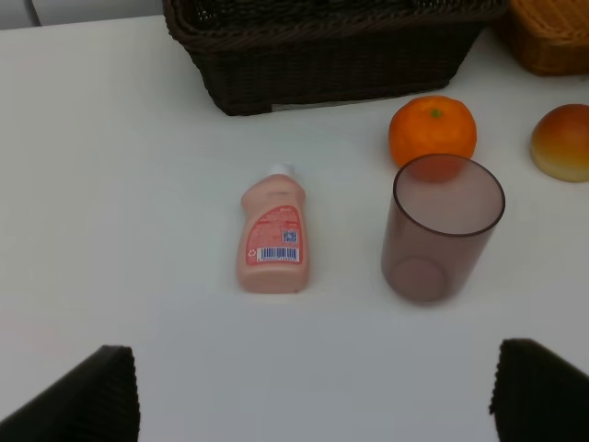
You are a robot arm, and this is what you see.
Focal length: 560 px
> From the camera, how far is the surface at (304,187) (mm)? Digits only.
481
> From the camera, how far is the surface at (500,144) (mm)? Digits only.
518
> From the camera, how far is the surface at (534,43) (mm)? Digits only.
546
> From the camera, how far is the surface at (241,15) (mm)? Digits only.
608
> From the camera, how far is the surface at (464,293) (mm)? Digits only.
422
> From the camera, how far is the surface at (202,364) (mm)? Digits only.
383
